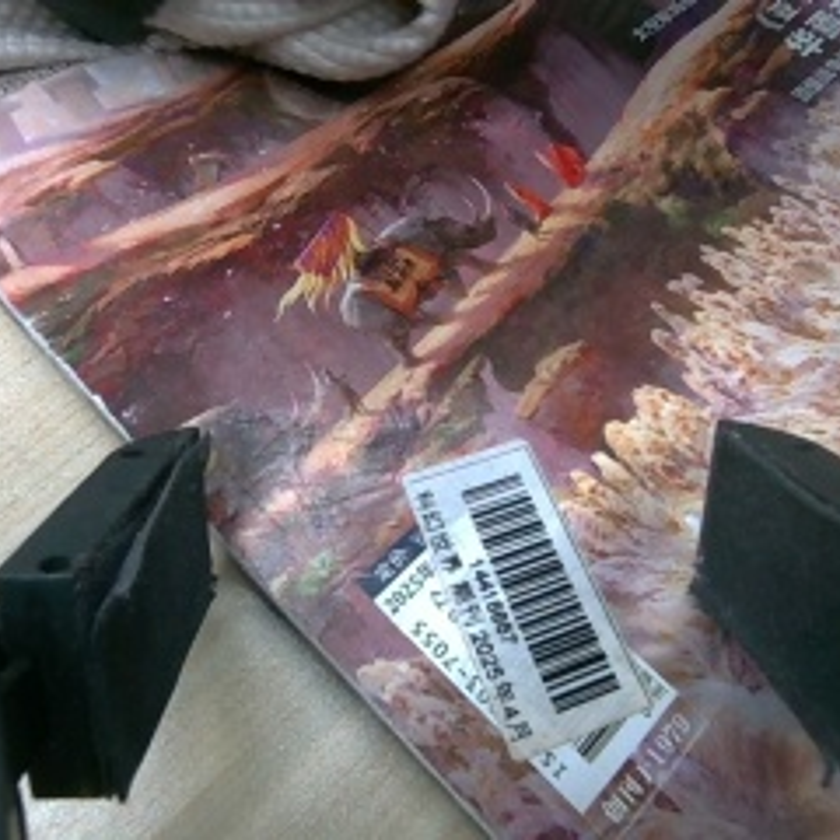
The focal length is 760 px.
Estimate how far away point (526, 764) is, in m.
0.10
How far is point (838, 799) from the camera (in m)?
0.09
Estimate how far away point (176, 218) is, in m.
0.13
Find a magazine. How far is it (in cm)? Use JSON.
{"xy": [680, 215], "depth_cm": 13.8}
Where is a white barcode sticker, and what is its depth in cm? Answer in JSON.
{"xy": [551, 663], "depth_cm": 10.1}
